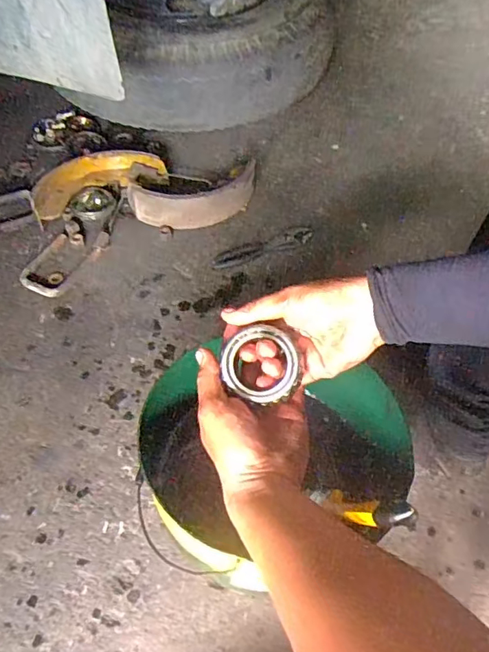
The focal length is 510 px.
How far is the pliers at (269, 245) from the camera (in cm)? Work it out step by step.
Opposite edges: (212, 266), (313, 230)
Actual size parallel to the image plane ≈ 20.0 cm
Size in the image = √((313 - 212)² + (266 - 230)²) = 107 px
Distance from the camera = focal length × actual size / size in the image = 510 × 20.0 / 107 = 95.3 cm
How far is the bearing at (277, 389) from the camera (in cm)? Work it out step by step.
Opposite edges: (219, 364), (301, 364)
Actual size parallel to the image plane ≈ 7.7 cm
Size in the image = 301 - 219 = 82 px
Distance from the camera = focal length × actual size / size in the image = 510 × 7.7 / 82 = 47.9 cm
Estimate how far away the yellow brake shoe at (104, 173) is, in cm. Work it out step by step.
Opposite edges: (30, 204), (159, 157)
Actual size parallel to the image plane ≈ 26.4 cm
Size in the image = √((159 - 30)² + (204 - 157)²) = 137 px
Distance from the camera = focal length × actual size / size in the image = 510 × 26.4 / 137 = 98.3 cm
